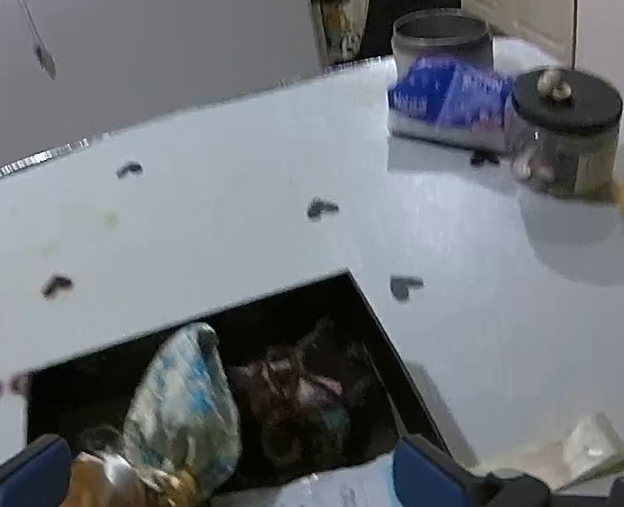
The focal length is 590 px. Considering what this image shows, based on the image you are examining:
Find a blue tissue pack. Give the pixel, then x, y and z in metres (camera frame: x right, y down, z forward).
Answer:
(450,101), at (0.130, -0.140, 0.521)

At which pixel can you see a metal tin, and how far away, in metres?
(443, 38), 0.610 metres

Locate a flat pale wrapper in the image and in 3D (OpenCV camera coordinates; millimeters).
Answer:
(565, 450), at (147, 107, 299)

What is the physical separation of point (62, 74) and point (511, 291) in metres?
1.096

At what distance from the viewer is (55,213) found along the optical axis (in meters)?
0.559

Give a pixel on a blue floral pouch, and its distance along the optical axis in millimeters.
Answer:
[185, 410], 255 millimeters

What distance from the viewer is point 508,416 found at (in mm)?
327

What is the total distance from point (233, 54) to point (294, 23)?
0.511 ft

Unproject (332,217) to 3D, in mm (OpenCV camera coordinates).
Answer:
(17, -30, 491)

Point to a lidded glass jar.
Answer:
[569,129]

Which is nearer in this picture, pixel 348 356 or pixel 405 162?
pixel 348 356

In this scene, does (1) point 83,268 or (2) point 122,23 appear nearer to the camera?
(1) point 83,268

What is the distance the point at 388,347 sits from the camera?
29.6cm

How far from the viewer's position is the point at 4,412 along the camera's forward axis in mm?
374

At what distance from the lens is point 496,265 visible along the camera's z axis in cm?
42.3

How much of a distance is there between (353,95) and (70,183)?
0.329 metres

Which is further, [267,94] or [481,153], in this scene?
[267,94]

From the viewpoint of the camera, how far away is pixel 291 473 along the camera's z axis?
280mm

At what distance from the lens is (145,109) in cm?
126.0

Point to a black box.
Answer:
(375, 339)

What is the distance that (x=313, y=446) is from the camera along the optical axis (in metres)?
0.287

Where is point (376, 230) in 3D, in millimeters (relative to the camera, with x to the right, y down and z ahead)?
(52, -19, 471)

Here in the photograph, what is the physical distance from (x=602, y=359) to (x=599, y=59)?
1865 mm
